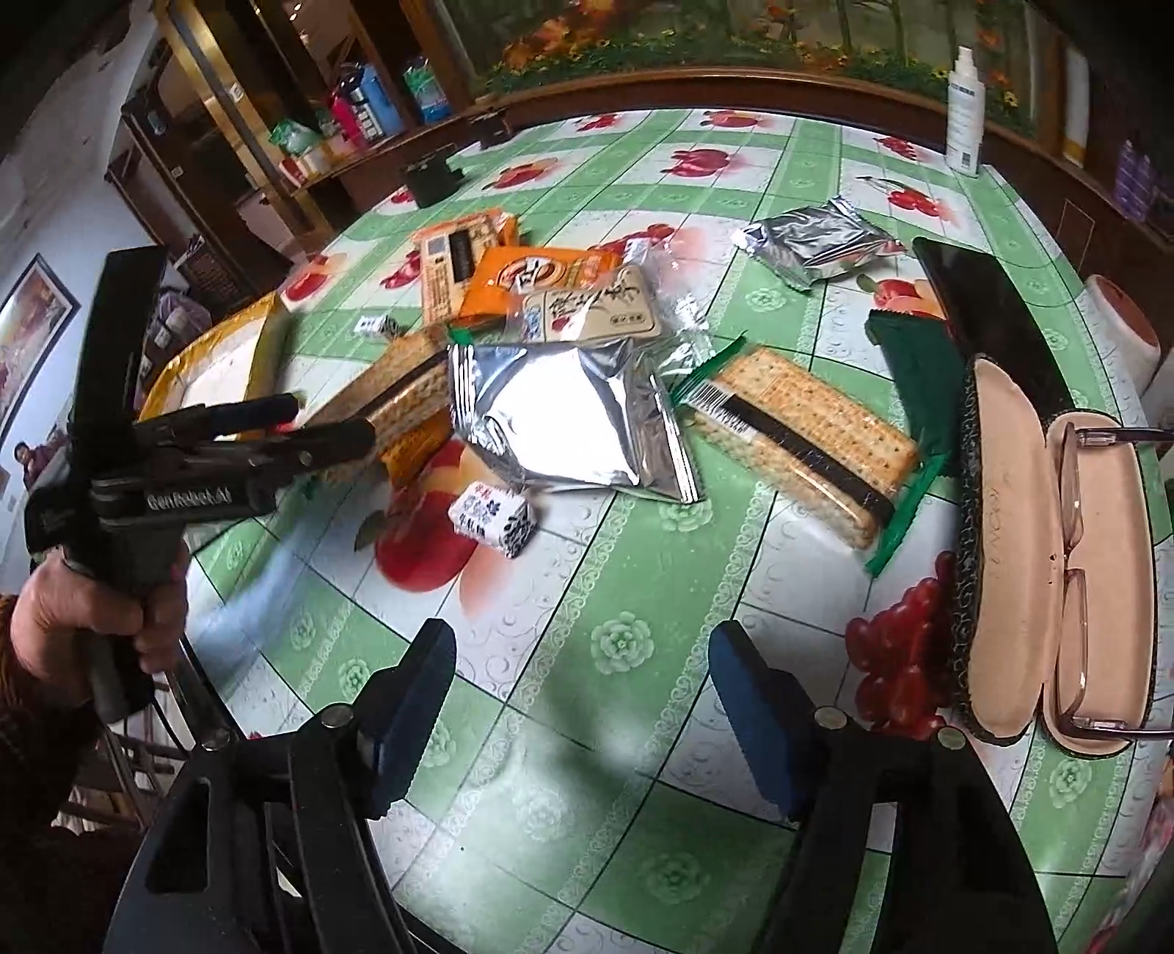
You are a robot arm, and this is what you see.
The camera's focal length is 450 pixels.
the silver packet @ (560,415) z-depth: 17 centimeters
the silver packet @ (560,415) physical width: 6 centimeters
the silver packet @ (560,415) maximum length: 9 centimeters
